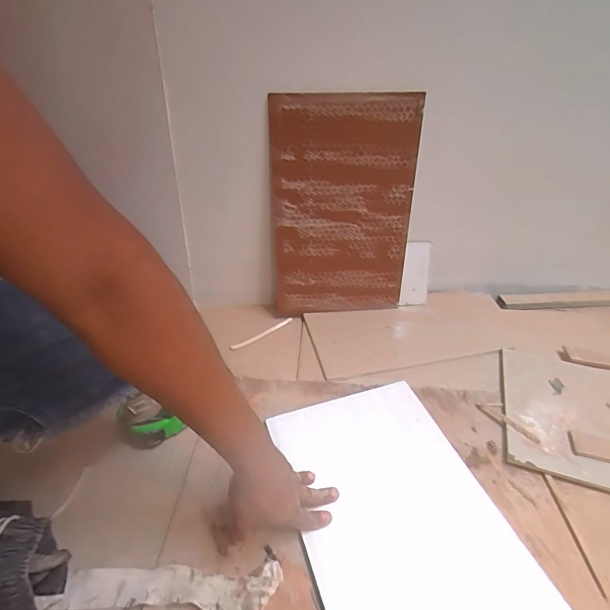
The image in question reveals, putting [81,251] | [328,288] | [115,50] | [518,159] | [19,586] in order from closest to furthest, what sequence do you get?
[81,251]
[19,586]
[115,50]
[518,159]
[328,288]

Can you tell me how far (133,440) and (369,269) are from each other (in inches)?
19.53

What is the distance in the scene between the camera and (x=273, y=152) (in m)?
0.680

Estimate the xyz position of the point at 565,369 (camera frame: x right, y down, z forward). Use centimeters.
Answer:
(44.2, 10.9, 70.0)

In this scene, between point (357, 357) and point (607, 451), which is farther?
point (357, 357)

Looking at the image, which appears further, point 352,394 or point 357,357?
point 357,357

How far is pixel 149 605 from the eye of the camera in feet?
1.426

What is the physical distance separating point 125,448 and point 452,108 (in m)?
0.699

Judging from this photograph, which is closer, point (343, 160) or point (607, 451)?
point (607, 451)

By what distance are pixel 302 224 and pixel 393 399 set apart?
33.7cm

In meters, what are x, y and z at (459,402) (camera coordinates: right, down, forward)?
(0.245, 0.154, 0.652)

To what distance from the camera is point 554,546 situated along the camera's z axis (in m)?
0.484

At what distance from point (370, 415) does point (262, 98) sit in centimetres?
51.0

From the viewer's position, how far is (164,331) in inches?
12.34

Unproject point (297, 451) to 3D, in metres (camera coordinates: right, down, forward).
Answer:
(-0.011, 0.216, 0.605)

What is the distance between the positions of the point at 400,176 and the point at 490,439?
1.449 ft

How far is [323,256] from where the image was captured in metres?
0.770

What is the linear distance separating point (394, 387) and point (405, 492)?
0.161 meters

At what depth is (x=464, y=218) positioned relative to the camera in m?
0.816

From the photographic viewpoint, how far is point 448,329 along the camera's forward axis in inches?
31.12

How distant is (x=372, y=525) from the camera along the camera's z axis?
0.531 m

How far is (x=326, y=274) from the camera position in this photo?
78.4 cm

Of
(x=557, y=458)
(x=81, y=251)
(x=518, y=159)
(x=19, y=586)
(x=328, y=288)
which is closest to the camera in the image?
(x=81, y=251)
